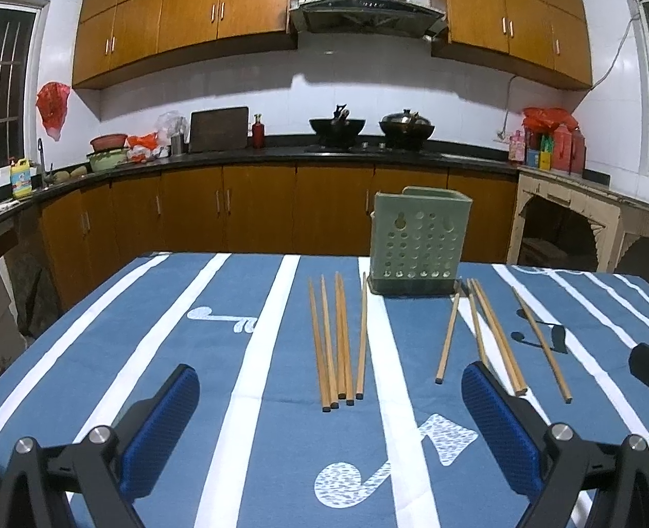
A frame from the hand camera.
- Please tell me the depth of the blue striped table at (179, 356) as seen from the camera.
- 311 mm
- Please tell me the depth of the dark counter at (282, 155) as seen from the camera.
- 1515 mm
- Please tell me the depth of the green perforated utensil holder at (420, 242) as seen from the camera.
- 423 mm
